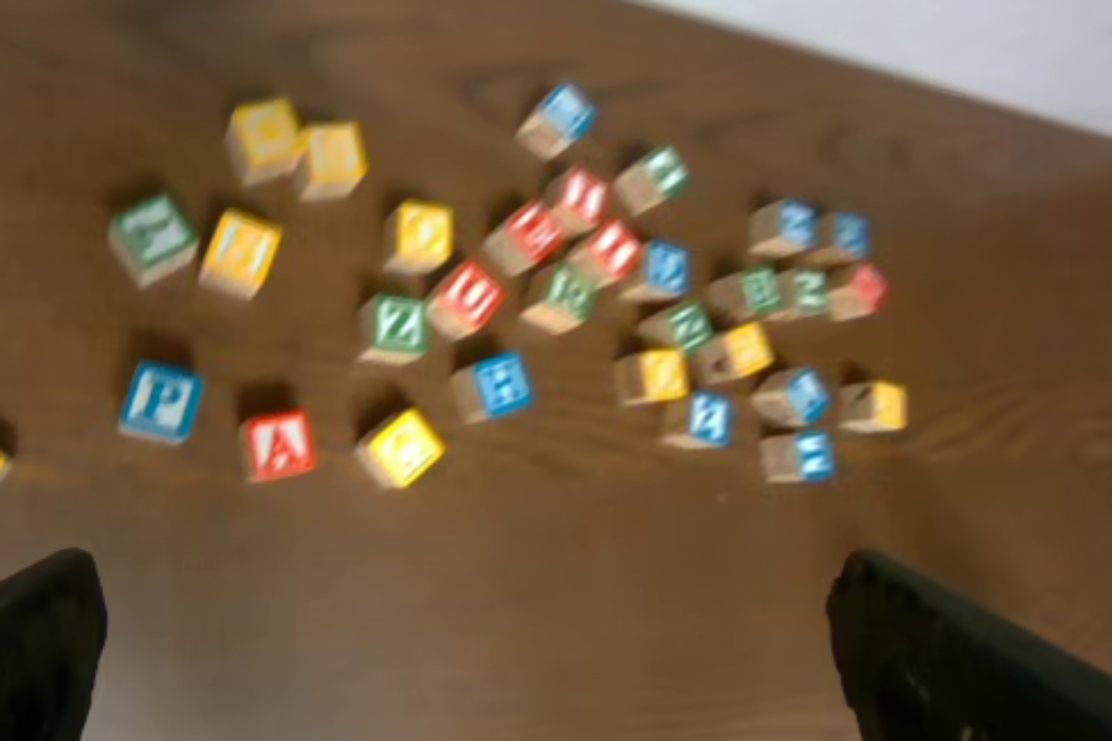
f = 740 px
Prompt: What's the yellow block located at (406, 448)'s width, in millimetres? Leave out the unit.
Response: 33

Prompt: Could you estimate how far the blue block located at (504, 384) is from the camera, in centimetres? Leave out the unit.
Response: 41.5

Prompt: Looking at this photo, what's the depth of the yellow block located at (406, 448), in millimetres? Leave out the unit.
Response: 384

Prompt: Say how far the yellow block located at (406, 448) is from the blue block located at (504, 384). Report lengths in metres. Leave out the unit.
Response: 0.068

